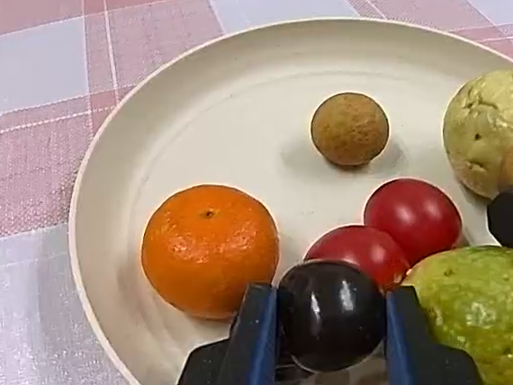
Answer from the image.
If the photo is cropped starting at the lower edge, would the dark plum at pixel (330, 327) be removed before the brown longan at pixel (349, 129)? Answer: Yes
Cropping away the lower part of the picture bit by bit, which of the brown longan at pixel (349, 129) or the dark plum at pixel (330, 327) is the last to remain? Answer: The brown longan
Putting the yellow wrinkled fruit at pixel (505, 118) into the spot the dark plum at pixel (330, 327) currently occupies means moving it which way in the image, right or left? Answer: Left
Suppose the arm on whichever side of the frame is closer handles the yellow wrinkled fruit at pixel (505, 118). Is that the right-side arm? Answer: Yes
